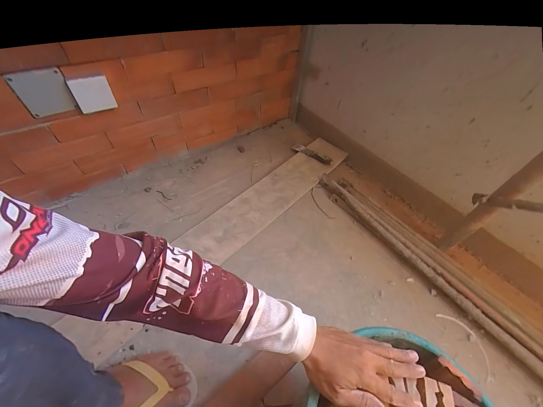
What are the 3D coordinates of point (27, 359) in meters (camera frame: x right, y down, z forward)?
(-0.208, 0.133, 0.201)

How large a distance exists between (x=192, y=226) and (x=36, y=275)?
0.55 metres

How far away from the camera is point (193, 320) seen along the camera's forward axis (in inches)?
13.05

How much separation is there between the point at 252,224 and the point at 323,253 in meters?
0.24

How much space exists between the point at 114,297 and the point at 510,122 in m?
0.87

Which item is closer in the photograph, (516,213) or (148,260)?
(148,260)

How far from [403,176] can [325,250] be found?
0.43 meters

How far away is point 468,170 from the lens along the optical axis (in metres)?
0.69

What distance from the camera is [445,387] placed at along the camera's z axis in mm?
336

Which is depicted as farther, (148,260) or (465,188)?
(465,188)

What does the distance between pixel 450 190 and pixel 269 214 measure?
582mm

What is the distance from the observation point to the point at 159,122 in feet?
2.56

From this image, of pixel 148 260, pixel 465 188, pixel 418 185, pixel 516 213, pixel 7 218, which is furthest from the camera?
pixel 418 185

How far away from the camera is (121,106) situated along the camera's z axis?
68.8cm

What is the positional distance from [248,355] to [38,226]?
1.549 ft

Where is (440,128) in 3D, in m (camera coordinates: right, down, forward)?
(0.506, -0.225, 0.704)

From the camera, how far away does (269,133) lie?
1106 mm

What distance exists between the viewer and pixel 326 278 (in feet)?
2.20

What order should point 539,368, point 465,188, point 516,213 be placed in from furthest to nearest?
1. point 465,188
2. point 516,213
3. point 539,368

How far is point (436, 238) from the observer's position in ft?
2.58

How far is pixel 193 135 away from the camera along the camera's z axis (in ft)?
2.93

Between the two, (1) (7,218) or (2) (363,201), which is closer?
(1) (7,218)

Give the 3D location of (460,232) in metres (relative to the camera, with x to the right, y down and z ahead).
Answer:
(0.536, 0.083, 0.667)
